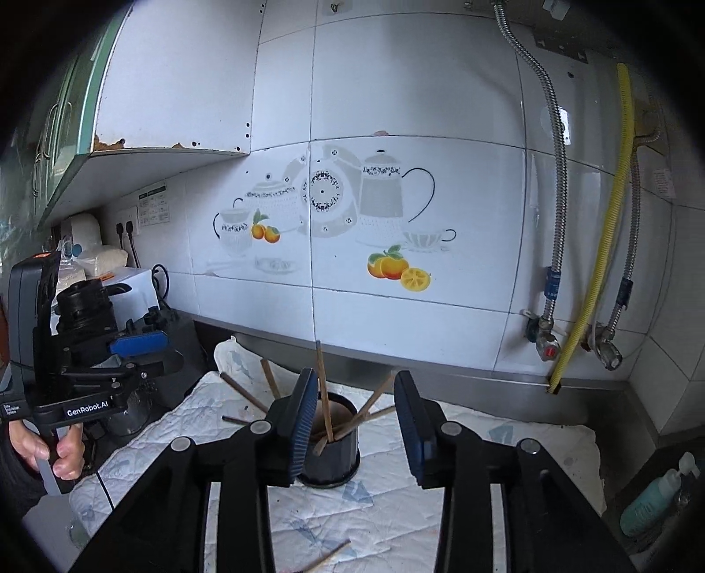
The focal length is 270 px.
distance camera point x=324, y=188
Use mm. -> about 400 mm
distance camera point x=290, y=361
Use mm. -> about 517 mm
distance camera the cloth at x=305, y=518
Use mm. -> about 279 mm
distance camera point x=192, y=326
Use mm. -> about 513 mm
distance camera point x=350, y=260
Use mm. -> about 431 mm
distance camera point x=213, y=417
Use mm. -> about 441 mm
